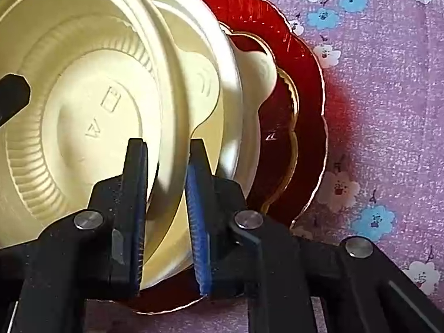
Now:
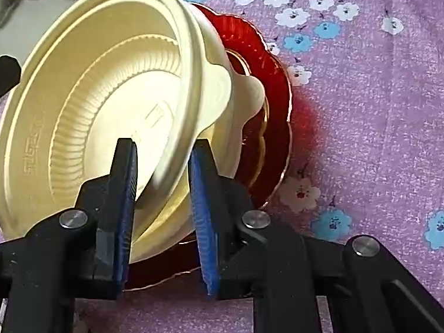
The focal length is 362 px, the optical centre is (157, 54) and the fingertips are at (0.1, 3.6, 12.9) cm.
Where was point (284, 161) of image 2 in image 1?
[323, 156]
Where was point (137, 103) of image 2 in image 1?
[143, 101]
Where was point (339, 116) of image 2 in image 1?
[375, 100]
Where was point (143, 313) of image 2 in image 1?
[175, 329]
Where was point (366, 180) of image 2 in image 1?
[408, 170]
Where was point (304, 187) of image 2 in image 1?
[342, 182]
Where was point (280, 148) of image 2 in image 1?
[316, 142]
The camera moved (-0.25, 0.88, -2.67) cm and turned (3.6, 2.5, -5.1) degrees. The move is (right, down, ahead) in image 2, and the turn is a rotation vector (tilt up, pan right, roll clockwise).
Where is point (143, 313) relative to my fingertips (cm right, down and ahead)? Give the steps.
In image 1: (175, 329)
Lens distortion: too large to triangulate
Depth by eye: about 18.3 cm
Right of the camera: about -0.9 cm
Down from the camera: about 16.1 cm
Offset = (right, down, depth) - fingertips = (-0.9, 16.1, 18.3) - (0.1, 3.6, 12.9) = (-1.0, 12.5, 5.4) cm
If I closed now, would that point be between the fingertips? no
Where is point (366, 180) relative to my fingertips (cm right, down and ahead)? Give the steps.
In image 1: (408, 170)
Lens distortion: too large to triangulate
Depth by eye: about 18.6 cm
Right of the camera: about 12.8 cm
Down from the camera: about 7.7 cm
Offset = (right, down, depth) - fingertips = (12.8, 7.7, 18.6) - (0.1, 3.6, 12.9) = (12.7, 4.1, 5.7) cm
If I closed now, would that point be between the fingertips? no
